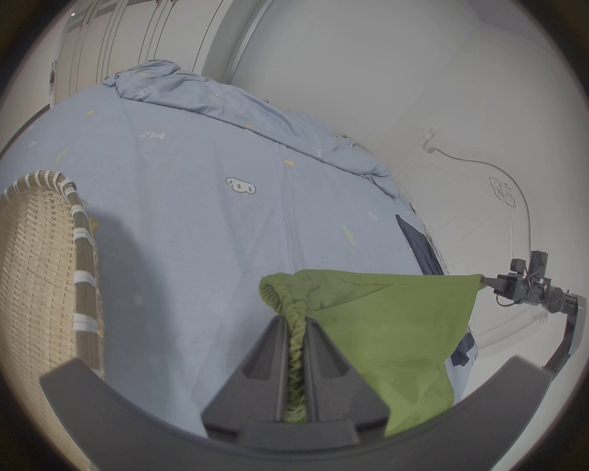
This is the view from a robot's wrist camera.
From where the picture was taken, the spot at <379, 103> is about 43.7 in away.
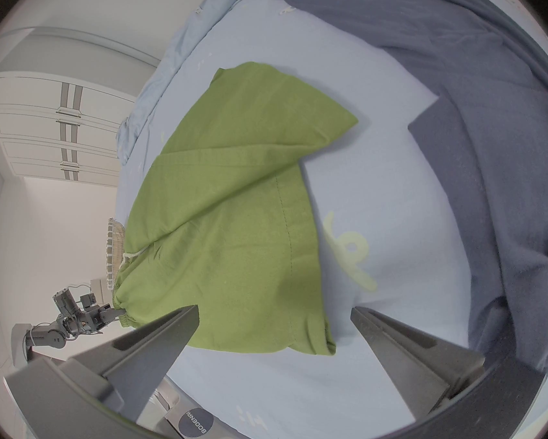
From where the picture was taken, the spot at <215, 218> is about 5.8 in away.
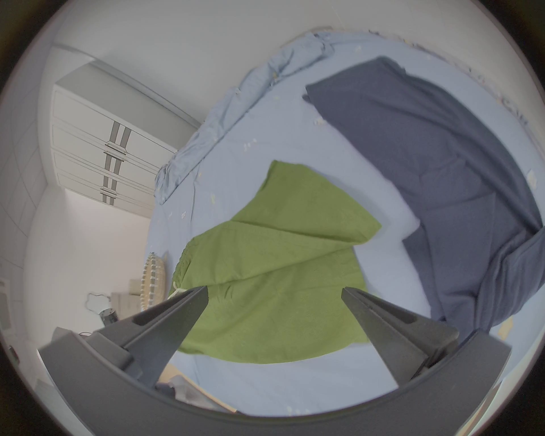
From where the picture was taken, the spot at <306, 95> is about 12.9 in away.
